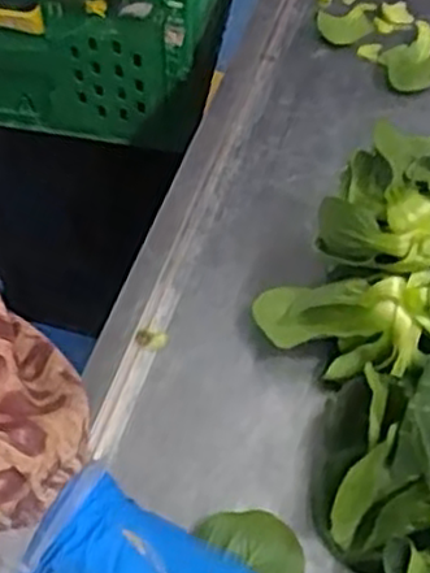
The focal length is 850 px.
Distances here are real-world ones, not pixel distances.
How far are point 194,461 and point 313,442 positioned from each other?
0.064 metres

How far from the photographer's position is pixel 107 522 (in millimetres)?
344

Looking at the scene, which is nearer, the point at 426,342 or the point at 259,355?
the point at 426,342

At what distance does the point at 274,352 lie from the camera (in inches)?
19.55

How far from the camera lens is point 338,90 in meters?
0.603

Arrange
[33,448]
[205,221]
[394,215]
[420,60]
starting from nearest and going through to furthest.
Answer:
[33,448], [394,215], [205,221], [420,60]

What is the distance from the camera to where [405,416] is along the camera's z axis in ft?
1.381

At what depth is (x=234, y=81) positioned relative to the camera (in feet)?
1.884

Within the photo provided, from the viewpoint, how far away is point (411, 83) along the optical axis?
0.594m

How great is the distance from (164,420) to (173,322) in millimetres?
60

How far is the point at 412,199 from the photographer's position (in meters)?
0.430

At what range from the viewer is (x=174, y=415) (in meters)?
0.471

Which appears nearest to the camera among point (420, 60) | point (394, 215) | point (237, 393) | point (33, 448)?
point (33, 448)

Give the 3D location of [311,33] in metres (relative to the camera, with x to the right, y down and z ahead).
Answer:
(0.073, -0.191, 0.628)

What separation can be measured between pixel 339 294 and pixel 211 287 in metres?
0.084

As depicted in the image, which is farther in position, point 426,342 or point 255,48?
point 255,48

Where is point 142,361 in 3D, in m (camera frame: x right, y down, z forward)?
(-0.042, 0.042, 0.495)

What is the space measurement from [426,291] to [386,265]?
0.079 ft

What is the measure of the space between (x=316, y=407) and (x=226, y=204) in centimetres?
14.2

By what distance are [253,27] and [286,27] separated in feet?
0.083

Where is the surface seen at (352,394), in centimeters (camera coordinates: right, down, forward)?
(7.4, 5.7, 47.6)

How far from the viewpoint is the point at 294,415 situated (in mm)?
478

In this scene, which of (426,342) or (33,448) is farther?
(426,342)
